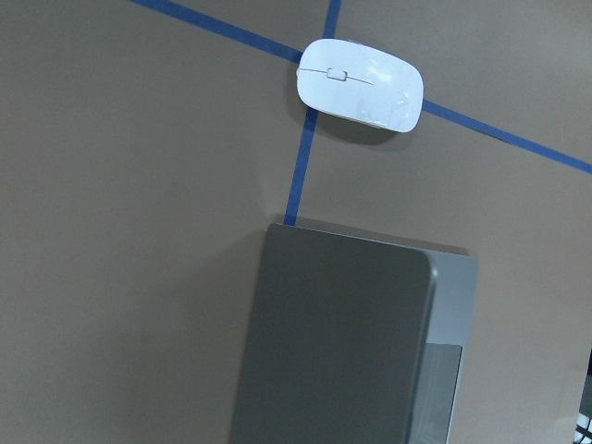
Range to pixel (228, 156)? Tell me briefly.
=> Approximately 31.4 cm.
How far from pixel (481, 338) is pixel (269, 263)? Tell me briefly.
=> Estimated: 24.6 cm.
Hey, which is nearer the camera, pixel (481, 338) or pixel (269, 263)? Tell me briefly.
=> Should be pixel (269, 263).
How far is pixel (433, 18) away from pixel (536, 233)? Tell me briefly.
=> About 23.8 cm, straight-line.
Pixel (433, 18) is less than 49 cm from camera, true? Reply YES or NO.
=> YES
